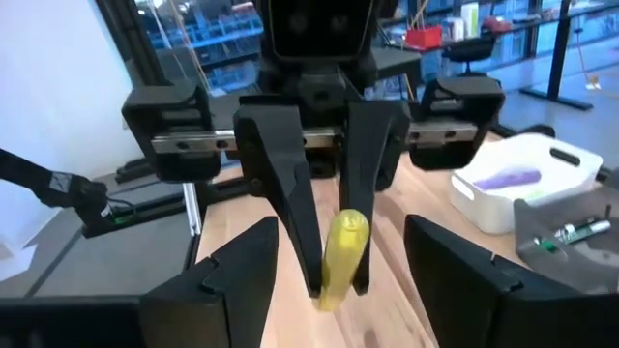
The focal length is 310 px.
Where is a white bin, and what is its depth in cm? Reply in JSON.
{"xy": [520, 153], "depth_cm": 58.3}
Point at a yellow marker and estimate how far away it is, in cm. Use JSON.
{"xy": [349, 232], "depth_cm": 8.6}
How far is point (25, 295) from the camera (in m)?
1.968
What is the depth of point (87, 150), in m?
3.329
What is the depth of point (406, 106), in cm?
17.5
